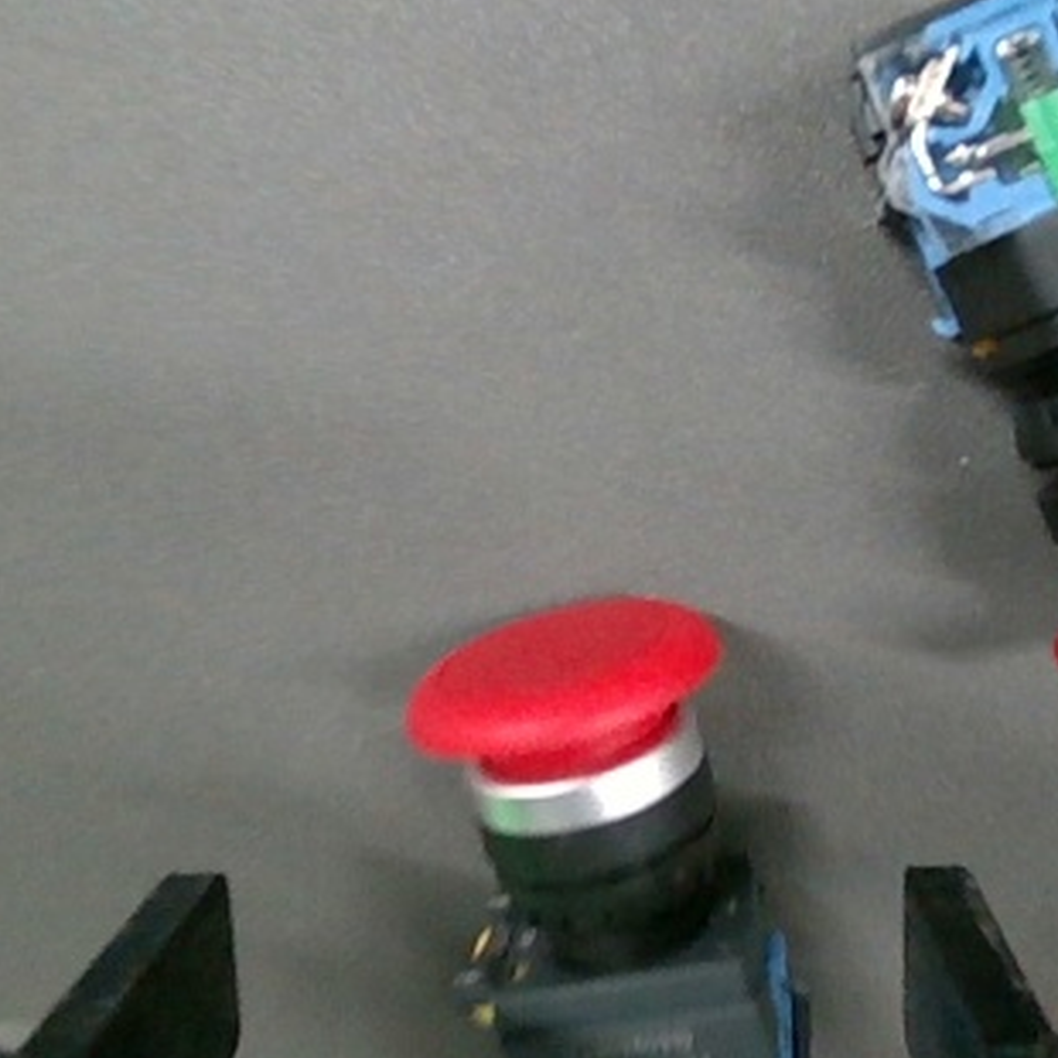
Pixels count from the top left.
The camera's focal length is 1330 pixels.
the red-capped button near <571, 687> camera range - 15.5 centimetres
